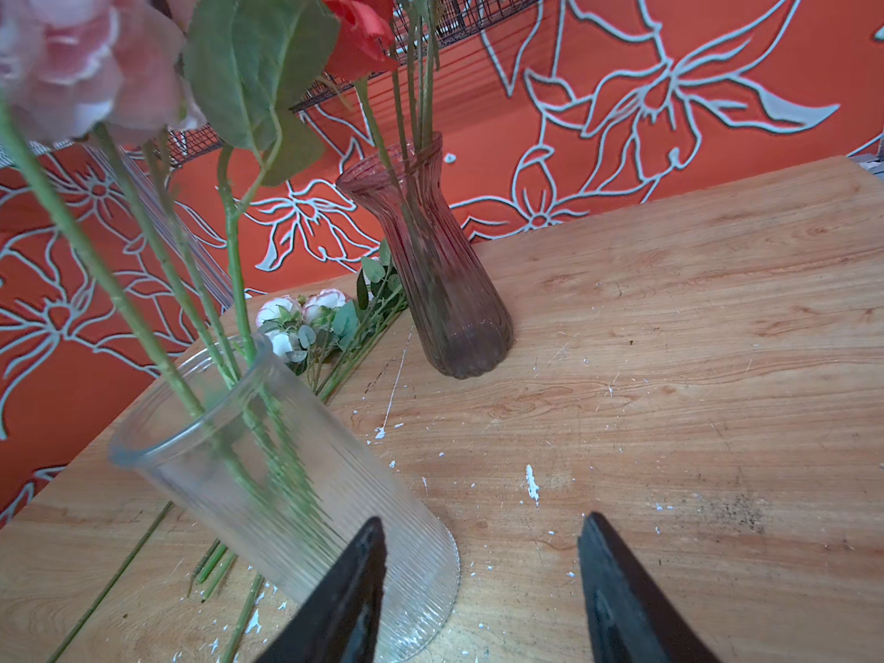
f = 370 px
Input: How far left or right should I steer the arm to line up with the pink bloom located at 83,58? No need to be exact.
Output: About 5 inches left, I think.
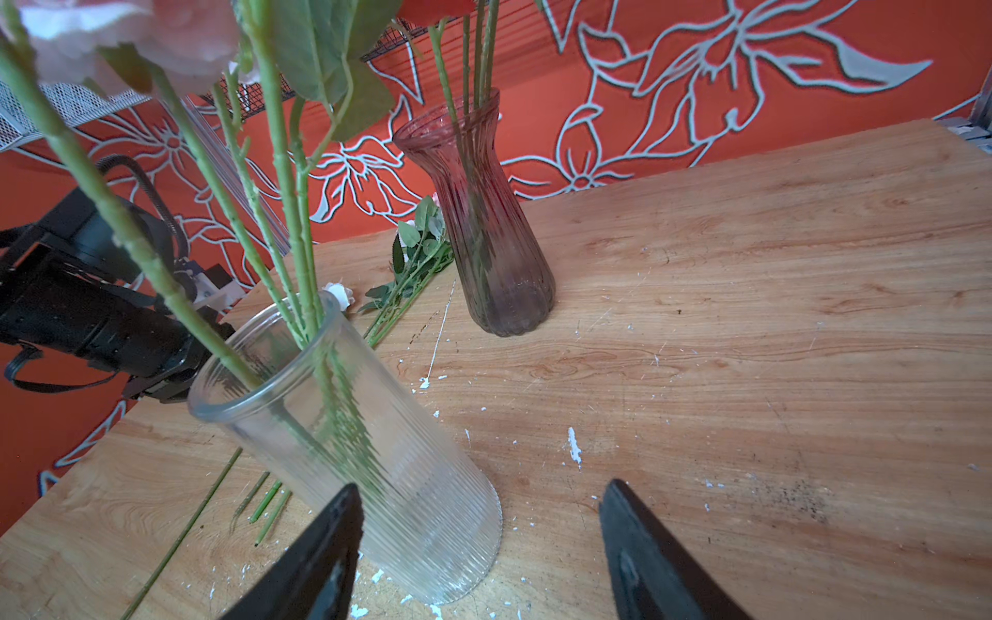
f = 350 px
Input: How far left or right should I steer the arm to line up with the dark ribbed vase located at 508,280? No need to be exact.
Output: About 1 inch right, I think.
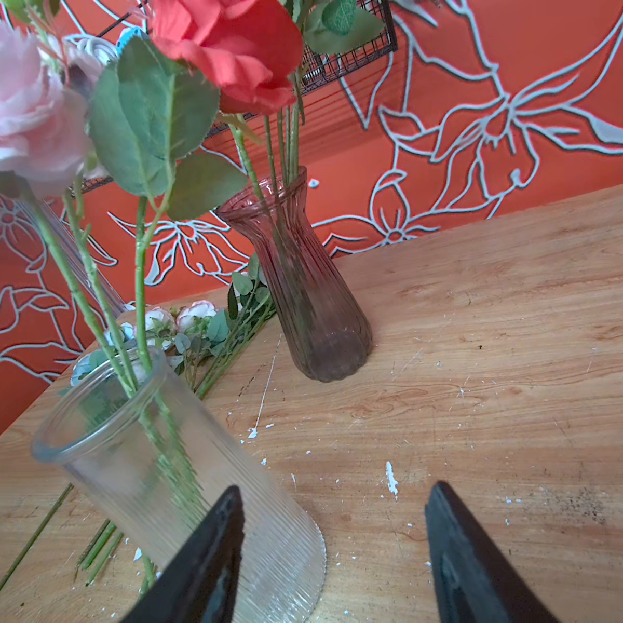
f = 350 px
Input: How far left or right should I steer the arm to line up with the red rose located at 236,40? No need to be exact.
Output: About 2 inches left, I think.
